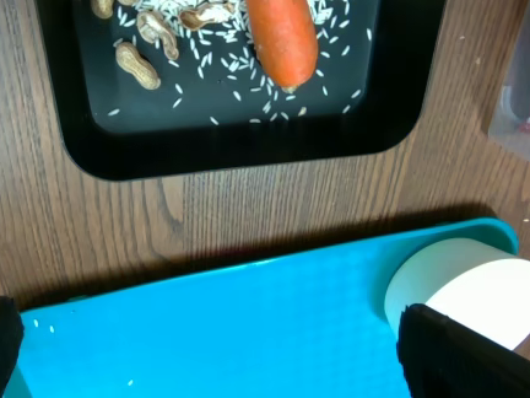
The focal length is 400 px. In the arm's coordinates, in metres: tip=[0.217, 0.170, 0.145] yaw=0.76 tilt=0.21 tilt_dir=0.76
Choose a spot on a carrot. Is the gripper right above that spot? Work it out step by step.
Carrot: pixel (279, 10)
Spot straight below the gripper: (154, 123)
Error right in the image ≈ 0.059 m
Error up in the image ≈ 0.061 m
Image right, in the arm's axes = (cos(yaw), sin(yaw)) = (cos(0.76), sin(0.76)) = (0.725, 0.689)
Image up, in the arm's axes = (-sin(yaw), cos(yaw)) = (-0.689, 0.725)
Move = error right * image right + error up * image up = 0.059 * (0.725, 0.689) + 0.061 * (-0.689, 0.725) = (0.001, 0.085) m
Goal = tip + move = (0.217, 0.170) + (0.001, 0.085) = (0.218, 0.255) m
Distance to move = sqrt(0.001^2 + 0.085^2) = 0.085 m
Lined up (within 0.02 m)? 0.085 >= 0.02, so no
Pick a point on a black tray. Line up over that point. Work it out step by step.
Black tray: pixel (165, 140)
Spot straight below the gripper: (154, 123)
Error right in the image ≈ 0.005 m
Error up in the image ≈ -0.009 m
Image right, in the arm's axes = (cos(yaw), sin(yaw)) = (cos(0.76), sin(0.76)) = (0.725, 0.689)
Image up, in the arm's axes = (-sin(yaw), cos(yaw)) = (-0.689, 0.725)
Move = error right * image right + error up * image up = 0.005 * (0.725, 0.689) + (-0.009) * (-0.689, 0.725) = (0.010, -0.003) m
Goal = tip + move = (0.217, 0.170) + (0.010, -0.003) = (0.227, 0.167) m
Distance to move = sqrt(0.010^2 + (-0.003)^2) = 0.010 m
Already lined up (within 0.02 m)? 0.010 < 0.02, so yes
